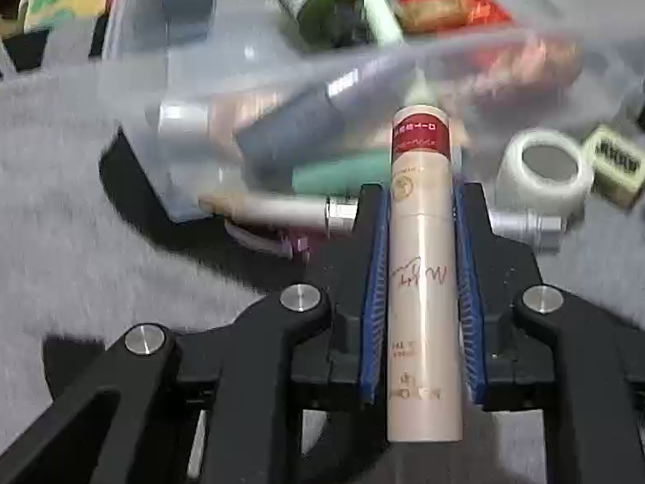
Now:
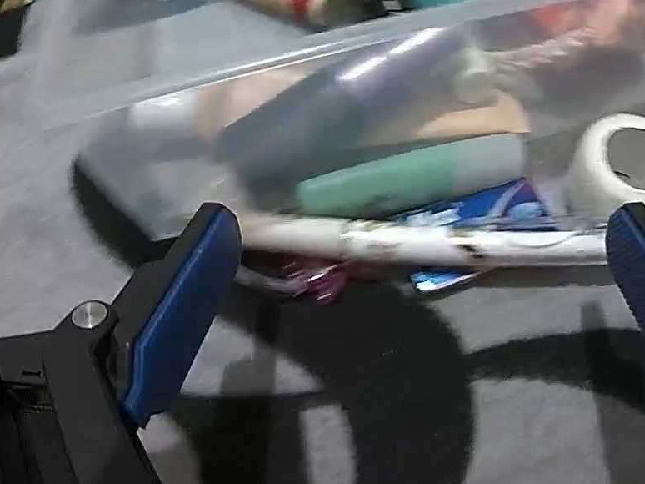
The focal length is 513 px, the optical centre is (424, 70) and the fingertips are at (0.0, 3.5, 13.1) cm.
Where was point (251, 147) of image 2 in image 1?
[257, 141]
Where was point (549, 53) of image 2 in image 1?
[484, 84]
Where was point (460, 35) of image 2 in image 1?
[413, 66]
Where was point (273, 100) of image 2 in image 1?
[272, 108]
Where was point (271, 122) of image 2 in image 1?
[272, 123]
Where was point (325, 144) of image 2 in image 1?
[313, 142]
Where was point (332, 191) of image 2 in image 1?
[316, 181]
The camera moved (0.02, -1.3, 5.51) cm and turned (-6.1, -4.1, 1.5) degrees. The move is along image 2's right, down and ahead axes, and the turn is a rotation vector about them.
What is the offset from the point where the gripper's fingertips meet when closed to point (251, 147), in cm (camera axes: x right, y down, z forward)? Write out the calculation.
Same point in image 1: (257, 141)
Lens distortion: small
With the camera's turn undone = (257, 141) rotated by (6.1, 4.1, -1.5) degrees = (299, 89)
Shift in y = 89 - 147 = -58 px
Pixels from centre = 89 - 70 = 19 px
Depth = (focal length * move down - pixels from centre * move ahead) / shift = (513 * (-1.3) - 19 * 5.51) / (-58) = (-666.9 - 104.69) / (-58) = -771.59 / (-58) = 13.3 cm
Right of the camera: about -4.7 cm
Down from the camera: about 2.1 cm
Offset = (right, down, depth) - fingertips = (-4.7, 2.1, 13.3) - (0.0, 3.5, 13.1) = (-4.7, -1.4, 0.2) cm
Would the fingertips close on that exact spot? maybe
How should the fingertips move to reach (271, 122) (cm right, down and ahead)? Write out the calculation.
Same point in image 1: (272, 123)
Lens distortion: small
With the camera's turn undone = (272, 123) rotated by (6.1, 4.1, -1.5) degrees = (313, 71)
Shift in y = 71 - 122 = -51 px
Pixels from centre = 71 - 70 = 1 px
Depth = (focal length * move down - pixels from centre * move ahead) / shift = (513 * (-1.3) - 1 * 5.51) / (-51) = (-666.9 - 5.51) / (-51) = -672.41 / (-51) = 13.2 cm
Right of the camera: about -4.1 cm
Down from the camera: about 1.4 cm
Offset = (right, down, depth) - fingertips = (-4.1, 1.4, 13.2) - (0.0, 3.5, 13.1) = (-4.1, -2.1, 0.1) cm
Would the fingertips close on that exact spot? no
